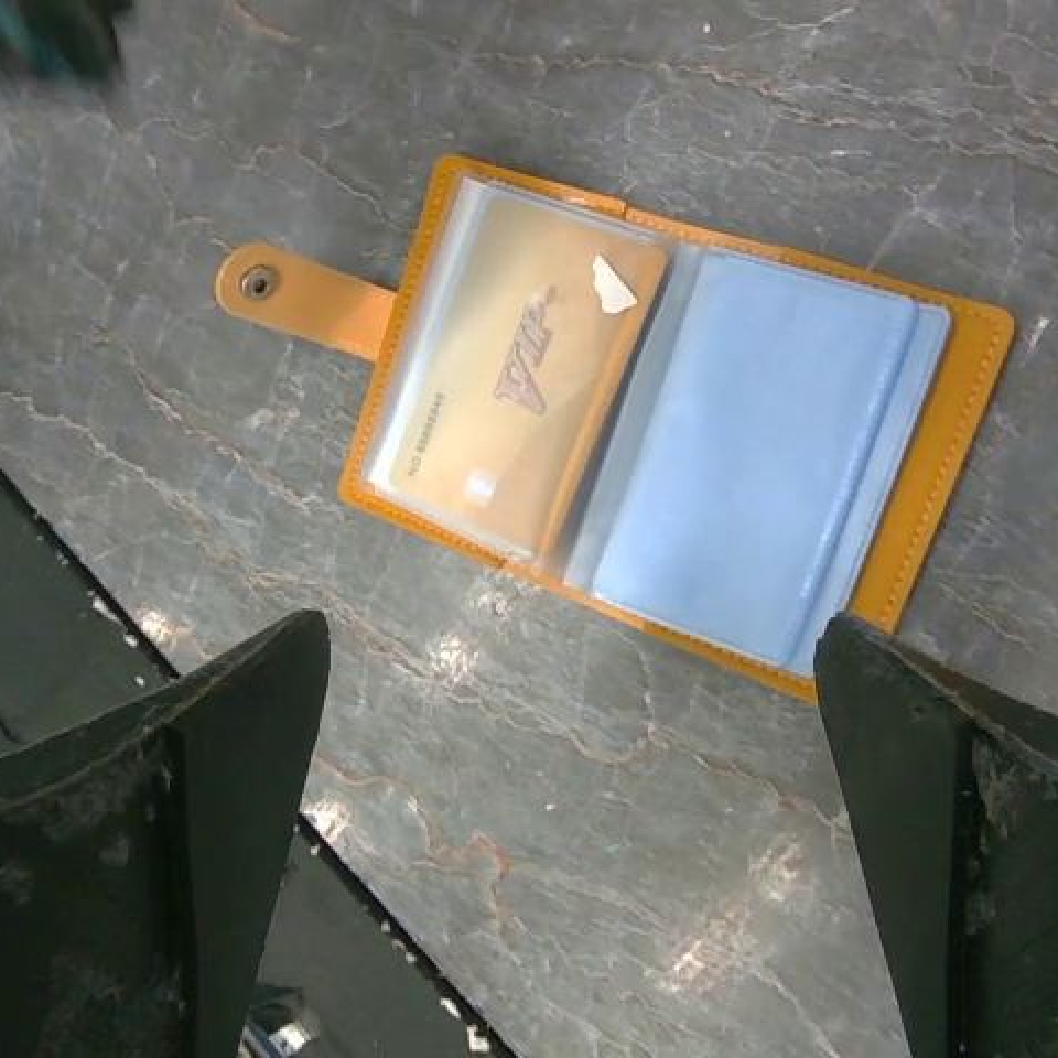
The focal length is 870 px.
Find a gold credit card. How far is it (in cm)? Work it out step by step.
Pixel: (532, 340)
Opposite edges: (447, 525), (574, 215)
Size in pixels = √((574 - 447)² + (525 - 215)²) = 335 px
Actual size ≈ 9.0 cm
Distance from the camera = focal length × actual size / size in pixels = 870 × 9.0 / 335 = 23.4 cm
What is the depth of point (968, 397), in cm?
20.3
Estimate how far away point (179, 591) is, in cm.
28.5
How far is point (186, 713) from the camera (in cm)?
9.9
